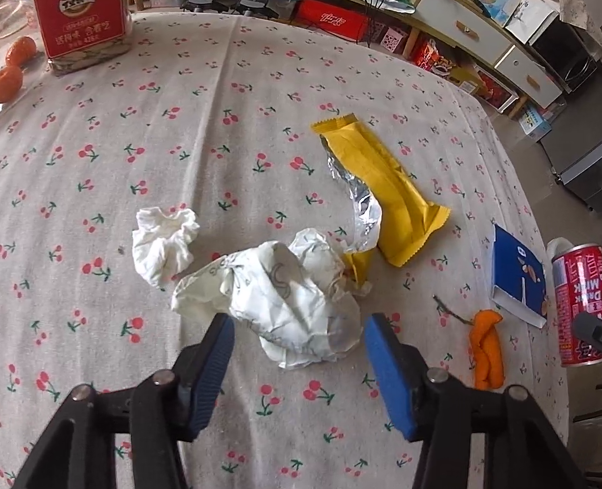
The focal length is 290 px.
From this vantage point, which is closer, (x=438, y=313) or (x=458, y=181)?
(x=438, y=313)

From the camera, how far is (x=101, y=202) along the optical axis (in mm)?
148

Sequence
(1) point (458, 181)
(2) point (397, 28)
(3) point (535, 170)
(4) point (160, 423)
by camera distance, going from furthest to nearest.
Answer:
(3) point (535, 170), (2) point (397, 28), (1) point (458, 181), (4) point (160, 423)

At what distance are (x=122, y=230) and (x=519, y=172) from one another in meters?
1.379

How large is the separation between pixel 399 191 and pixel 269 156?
9.6 centimetres

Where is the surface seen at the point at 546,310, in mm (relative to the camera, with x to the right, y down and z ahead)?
(239, 63, 203)

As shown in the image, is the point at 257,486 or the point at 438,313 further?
the point at 438,313

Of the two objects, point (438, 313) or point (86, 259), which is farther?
point (438, 313)

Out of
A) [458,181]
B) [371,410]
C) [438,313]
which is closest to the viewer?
[371,410]

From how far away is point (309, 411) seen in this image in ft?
0.470

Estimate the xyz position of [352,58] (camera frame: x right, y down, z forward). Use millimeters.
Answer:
(60, -217, 288)

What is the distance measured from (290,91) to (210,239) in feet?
0.511

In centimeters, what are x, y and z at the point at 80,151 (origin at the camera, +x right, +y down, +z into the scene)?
(-15.4, -6.6, 15.4)

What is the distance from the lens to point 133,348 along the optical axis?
4.94 inches

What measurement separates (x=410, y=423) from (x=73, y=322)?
0.162m

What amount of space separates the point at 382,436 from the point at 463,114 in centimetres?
37.6

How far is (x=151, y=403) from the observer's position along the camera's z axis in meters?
0.061

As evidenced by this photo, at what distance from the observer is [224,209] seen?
6.83 inches

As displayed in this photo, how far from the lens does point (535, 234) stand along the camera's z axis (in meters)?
0.289

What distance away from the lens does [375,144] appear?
0.745 ft

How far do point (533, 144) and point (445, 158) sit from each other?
161.8 cm

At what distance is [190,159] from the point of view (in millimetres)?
176

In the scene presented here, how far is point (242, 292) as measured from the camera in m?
0.126
